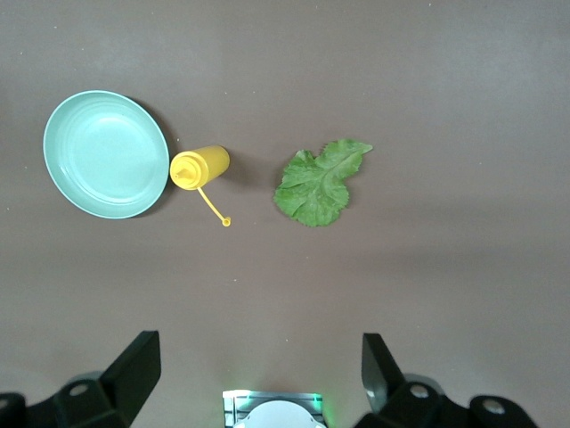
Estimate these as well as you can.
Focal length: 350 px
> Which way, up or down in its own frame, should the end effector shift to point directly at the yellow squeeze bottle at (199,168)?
up
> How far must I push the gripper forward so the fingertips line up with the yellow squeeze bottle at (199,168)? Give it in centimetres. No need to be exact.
26
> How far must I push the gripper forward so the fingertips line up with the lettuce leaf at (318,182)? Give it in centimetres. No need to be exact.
39
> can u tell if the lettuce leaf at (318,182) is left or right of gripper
right
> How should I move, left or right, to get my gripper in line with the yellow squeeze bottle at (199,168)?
left
